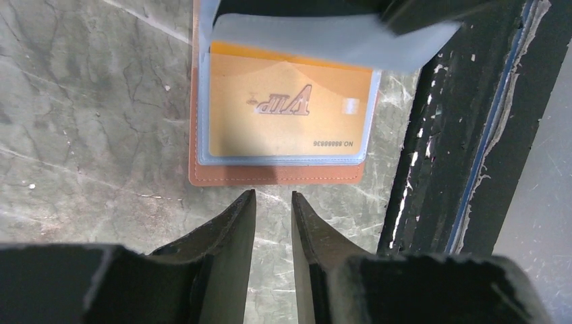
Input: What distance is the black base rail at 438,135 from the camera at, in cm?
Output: 20.3cm
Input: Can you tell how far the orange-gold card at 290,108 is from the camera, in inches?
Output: 5.8in
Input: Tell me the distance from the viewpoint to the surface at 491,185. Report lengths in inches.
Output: 9.1in
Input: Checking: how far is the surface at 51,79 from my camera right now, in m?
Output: 0.122m
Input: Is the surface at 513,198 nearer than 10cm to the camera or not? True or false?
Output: False
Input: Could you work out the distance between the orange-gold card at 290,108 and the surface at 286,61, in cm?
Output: 2.3cm
